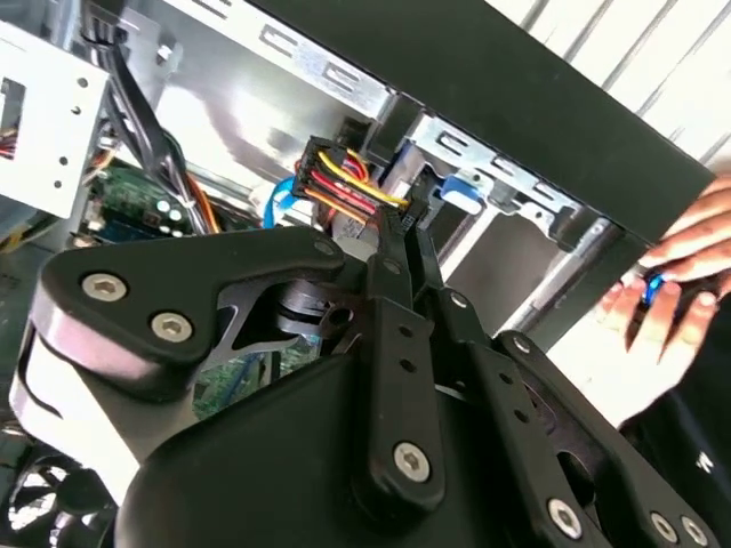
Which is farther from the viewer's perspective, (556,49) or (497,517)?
(556,49)

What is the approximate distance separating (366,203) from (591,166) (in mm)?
87

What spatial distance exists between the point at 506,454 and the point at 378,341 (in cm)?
3.0

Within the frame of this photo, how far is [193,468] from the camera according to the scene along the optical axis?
5.8 cm

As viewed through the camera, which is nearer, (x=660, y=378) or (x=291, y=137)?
(x=291, y=137)

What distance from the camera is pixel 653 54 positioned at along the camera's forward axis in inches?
12.69

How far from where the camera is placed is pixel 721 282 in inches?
15.06

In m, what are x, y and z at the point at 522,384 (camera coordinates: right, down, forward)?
(0.034, 0.024, 0.097)

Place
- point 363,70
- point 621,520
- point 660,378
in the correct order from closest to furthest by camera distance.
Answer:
point 621,520 → point 363,70 → point 660,378

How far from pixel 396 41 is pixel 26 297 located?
317mm

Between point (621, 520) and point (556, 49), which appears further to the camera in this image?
point (556, 49)

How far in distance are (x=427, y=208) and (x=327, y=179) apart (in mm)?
41

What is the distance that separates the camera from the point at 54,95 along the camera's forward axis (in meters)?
0.15

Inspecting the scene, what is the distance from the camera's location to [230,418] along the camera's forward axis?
0.07 metres

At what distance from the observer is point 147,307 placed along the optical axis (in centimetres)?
7.3

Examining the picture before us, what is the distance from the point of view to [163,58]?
238mm

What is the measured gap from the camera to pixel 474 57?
0.483 ft

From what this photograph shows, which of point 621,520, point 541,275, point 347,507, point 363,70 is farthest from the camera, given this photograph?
point 541,275

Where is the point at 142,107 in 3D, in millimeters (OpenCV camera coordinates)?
(-94, -69, 190)

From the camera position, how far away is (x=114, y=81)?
0.590ft

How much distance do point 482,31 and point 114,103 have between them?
0.513 ft

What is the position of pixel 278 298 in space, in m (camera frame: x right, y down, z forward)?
(-0.022, 0.007, 0.114)
